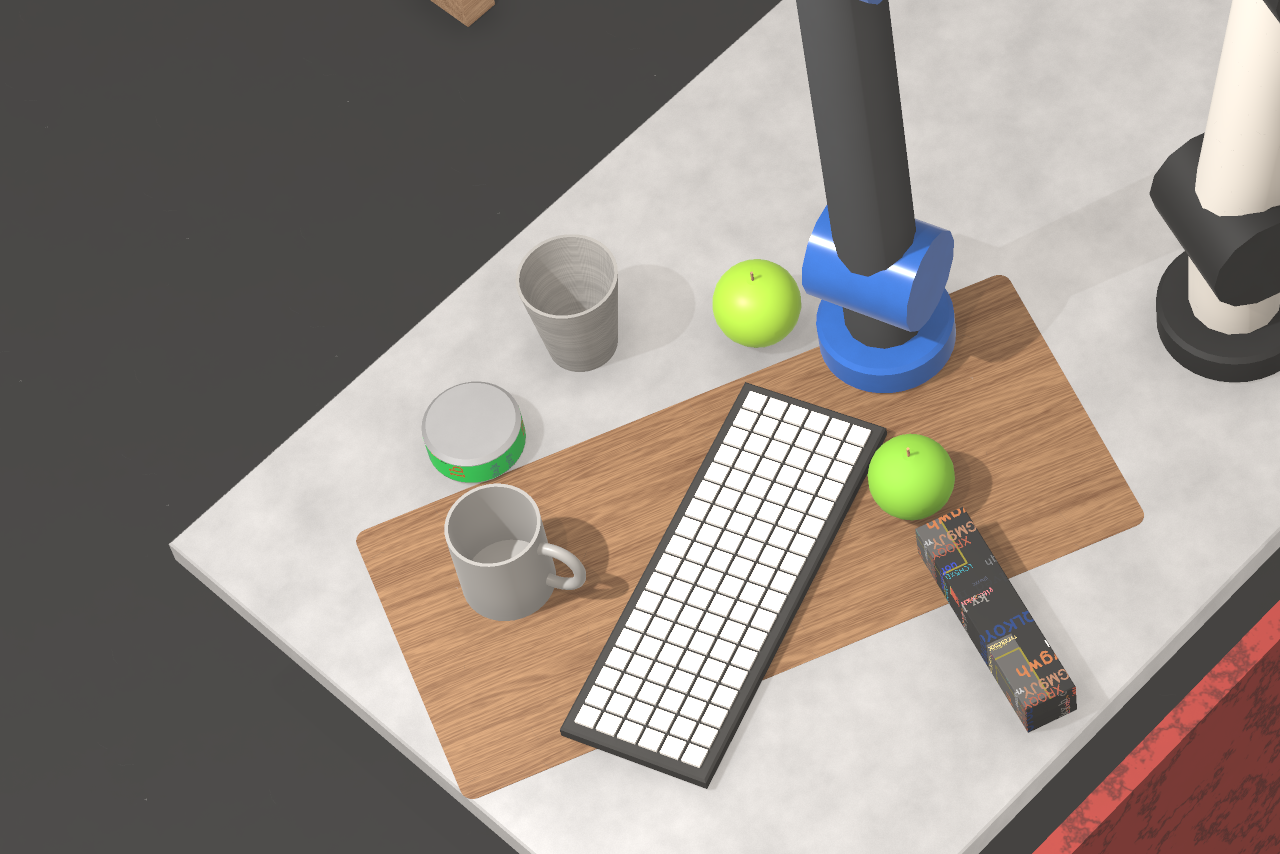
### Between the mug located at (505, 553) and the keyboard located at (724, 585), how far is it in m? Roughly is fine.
Somewhere around 0.2 meters.

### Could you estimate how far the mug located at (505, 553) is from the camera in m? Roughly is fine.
Looks like 3.1 meters.

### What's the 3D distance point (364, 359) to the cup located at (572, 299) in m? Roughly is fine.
roughly 1.0 meters

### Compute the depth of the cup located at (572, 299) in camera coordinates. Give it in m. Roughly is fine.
The depth is 3.2 meters.

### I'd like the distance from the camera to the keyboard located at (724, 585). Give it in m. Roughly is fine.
The camera is 3.0 meters from the keyboard located at (724, 585).

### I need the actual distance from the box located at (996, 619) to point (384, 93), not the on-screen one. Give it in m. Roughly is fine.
I get 1.6 meters.

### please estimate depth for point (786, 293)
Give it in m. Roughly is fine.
Around 3.1 meters.

